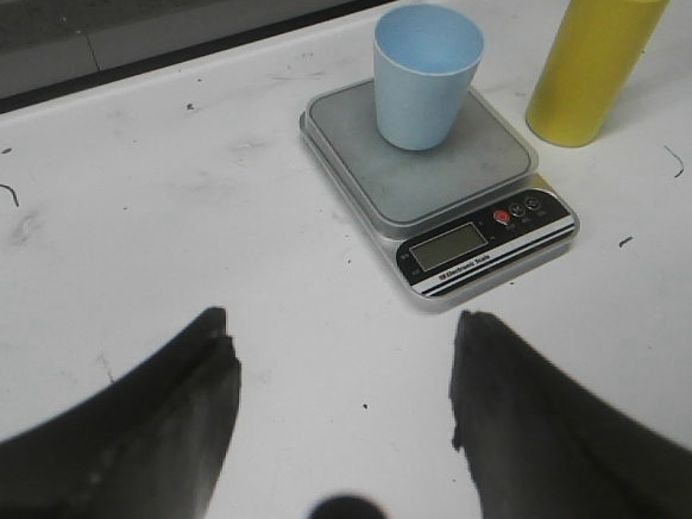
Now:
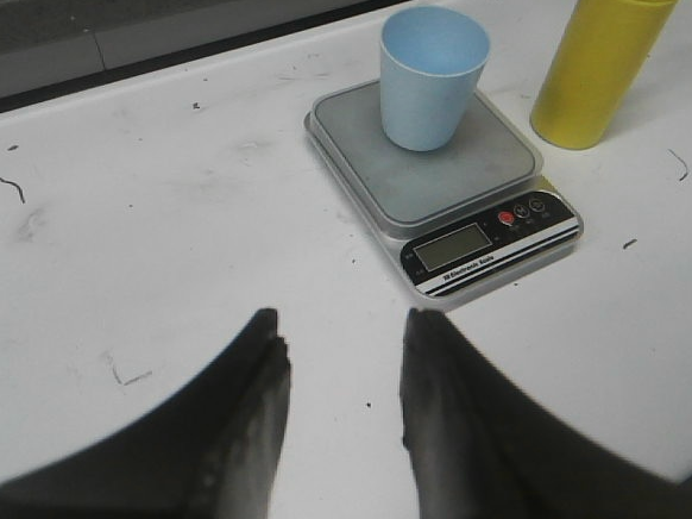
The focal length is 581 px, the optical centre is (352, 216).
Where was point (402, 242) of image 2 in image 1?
[398, 242]
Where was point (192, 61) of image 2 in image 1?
[185, 61]
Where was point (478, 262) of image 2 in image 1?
[474, 261]
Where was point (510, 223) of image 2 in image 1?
[506, 222]
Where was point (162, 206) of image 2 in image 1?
[156, 208]
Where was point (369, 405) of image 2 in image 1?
[365, 406]
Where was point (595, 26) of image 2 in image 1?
[589, 24]
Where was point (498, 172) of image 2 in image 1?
[494, 170]
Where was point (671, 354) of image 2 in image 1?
[667, 351]
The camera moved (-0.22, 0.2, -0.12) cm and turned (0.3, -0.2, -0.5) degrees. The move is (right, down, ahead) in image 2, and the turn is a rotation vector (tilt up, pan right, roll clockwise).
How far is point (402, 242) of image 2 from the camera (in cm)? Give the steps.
In image 1: (398, 242)
Lens distortion: small
With the camera's turn undone = (398, 242) rotated by (-0.3, 0.2, 0.5) degrees = (400, 245)
Shift in y = 245 - 242 = 3 px, too small to triangulate
Depth ≈ 41.2 cm
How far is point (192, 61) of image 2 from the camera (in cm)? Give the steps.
In image 1: (185, 61)
Lens distortion: small
With the camera's turn undone = (185, 61) rotated by (-0.3, 0.2, 0.5) degrees = (189, 63)
Shift in x = 189 - 192 = -3 px, too small to triangulate
Depth ≈ 55.9 cm
